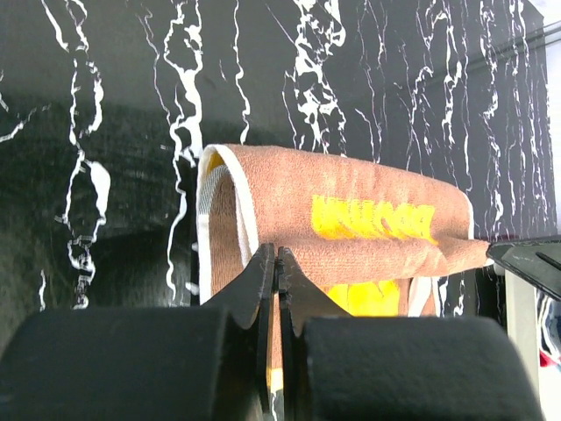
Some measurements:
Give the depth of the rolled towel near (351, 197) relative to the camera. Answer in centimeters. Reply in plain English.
The depth of the rolled towel near (351, 197) is 22.1 cm.
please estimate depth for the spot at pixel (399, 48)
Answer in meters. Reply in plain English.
The depth of the spot at pixel (399, 48) is 0.342 m.
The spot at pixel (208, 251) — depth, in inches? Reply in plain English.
The camera sees the spot at pixel (208, 251) at a depth of 7.7 in.
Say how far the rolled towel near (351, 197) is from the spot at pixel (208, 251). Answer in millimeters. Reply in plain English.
The vector from the rolled towel near (351, 197) to the spot at pixel (208, 251) has a length of 96 mm.
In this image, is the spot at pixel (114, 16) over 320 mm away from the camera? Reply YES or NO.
NO
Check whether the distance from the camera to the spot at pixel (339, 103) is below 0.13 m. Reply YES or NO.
NO
